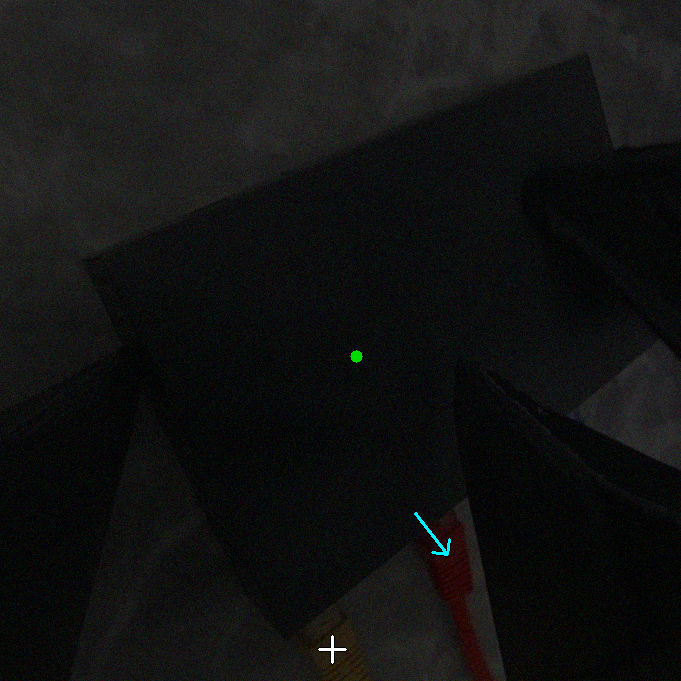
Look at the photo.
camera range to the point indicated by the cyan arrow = 19.2 cm
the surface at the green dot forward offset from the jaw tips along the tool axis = 0.6 cm
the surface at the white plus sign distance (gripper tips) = 8.6 cm
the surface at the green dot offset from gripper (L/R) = Right: 1.4 cm
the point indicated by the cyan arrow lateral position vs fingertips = Right: 4.5 cm
